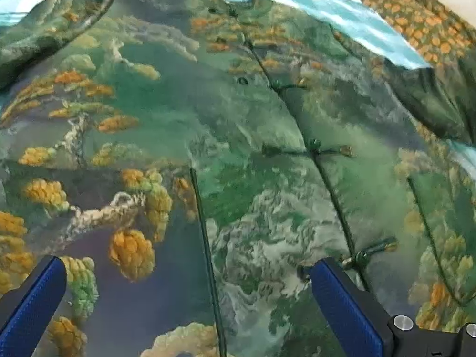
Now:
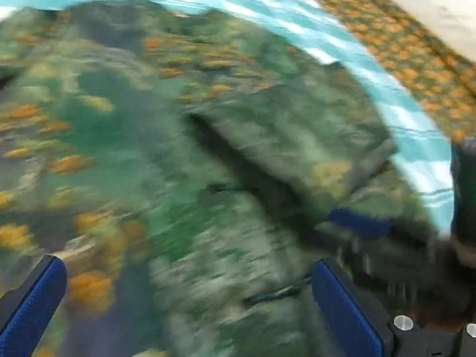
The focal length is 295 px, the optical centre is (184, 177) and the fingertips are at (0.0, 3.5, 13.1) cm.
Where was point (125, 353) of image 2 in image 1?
[166, 325]
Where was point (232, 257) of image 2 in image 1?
[291, 221]
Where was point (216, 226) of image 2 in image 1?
[273, 189]
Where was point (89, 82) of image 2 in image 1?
[135, 52]
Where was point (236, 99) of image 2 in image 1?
[288, 73]
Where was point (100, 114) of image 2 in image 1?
[147, 81]
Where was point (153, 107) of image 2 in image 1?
[202, 76]
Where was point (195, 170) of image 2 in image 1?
[249, 133]
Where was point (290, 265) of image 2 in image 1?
[352, 234]
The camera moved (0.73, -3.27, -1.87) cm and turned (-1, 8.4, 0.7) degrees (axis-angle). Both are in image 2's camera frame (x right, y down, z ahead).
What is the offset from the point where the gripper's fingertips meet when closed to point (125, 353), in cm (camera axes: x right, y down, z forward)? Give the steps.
In image 1: (166, 325)
Lens distortion: too large to triangulate
Depth by eye ~ 14.7 cm
Right of the camera ~ -3.5 cm
Down from the camera ~ 10.3 cm
Offset = (right, down, depth) - fingertips = (-3.5, 10.3, 14.7) - (0.0, 3.5, 13.1) = (-3.5, 6.8, 1.6) cm
Between the fingers? no
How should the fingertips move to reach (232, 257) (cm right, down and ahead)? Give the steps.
In image 1: (291, 221)
Lens distortion: small
With the camera's turn undone = (291, 221) rotated by (1, -8.4, -0.7) degrees = (244, 213)
Disparity in y = 213 - 257 = -44 px
Pixels from centre = 213 - 177 = 36 px
Depth = (focal length * move down - pixels from centre * move ahead) / disparity = (295 * (-3.27) - 36 * (-1.87)) / (-44) = (-964.65 - (-67.32)) / (-44) = -897.33 / (-44) = 20.4 cm
Right of the camera ~ 3.4 cm
Down from the camera ~ 5.7 cm
Offset = (right, down, depth) - fingertips = (3.4, 5.7, 20.4) - (0.0, 3.5, 13.1) = (3.4, 2.2, 7.3) cm
Between the fingers? no
